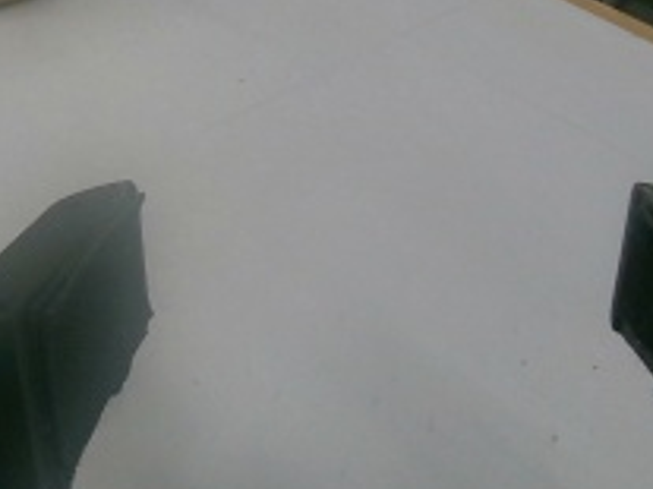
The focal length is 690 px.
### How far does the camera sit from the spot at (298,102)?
Around 25.3 cm.

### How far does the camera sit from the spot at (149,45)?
Around 25.6 cm.

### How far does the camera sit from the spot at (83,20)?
Around 25.7 cm.

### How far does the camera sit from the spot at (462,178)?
Around 24.4 cm.

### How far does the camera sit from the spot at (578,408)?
Around 18.0 cm.

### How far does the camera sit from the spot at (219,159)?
Around 21.6 cm.

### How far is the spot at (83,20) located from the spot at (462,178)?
About 15.4 cm, straight-line.

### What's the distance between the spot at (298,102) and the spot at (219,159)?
It's about 5.1 cm.

